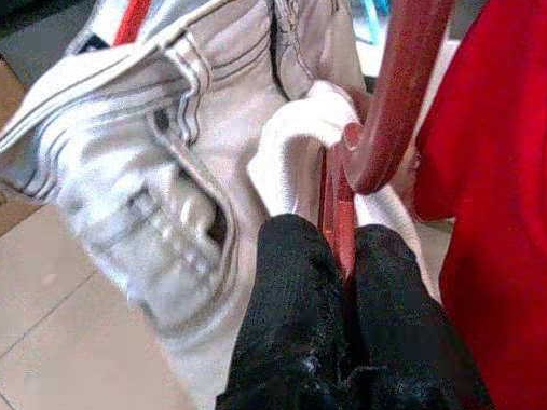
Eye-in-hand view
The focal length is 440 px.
- camera depth of the point at (x=284, y=33) (mm): 198
- camera depth of the point at (x=84, y=402) (mm): 898
- camera depth of the point at (x=339, y=279) (mm): 76
- camera depth of the point at (x=28, y=407) (mm): 921
- camera depth of the point at (x=232, y=210) (mm): 173
- camera depth of the point at (x=108, y=175) (mm): 157
